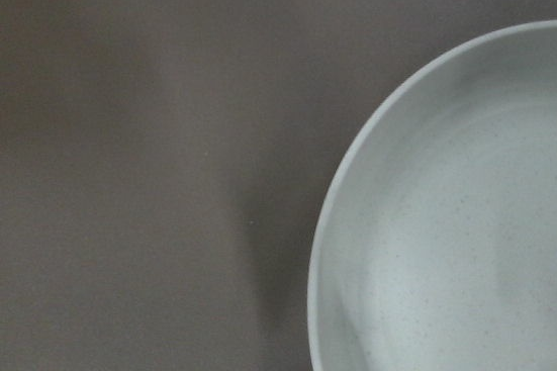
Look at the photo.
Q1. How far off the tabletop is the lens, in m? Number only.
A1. 0.186

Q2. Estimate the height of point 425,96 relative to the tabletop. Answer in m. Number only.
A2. 0.021

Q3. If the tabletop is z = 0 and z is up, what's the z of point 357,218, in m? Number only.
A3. 0.016

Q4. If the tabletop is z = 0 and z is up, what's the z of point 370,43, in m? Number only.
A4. 0.000

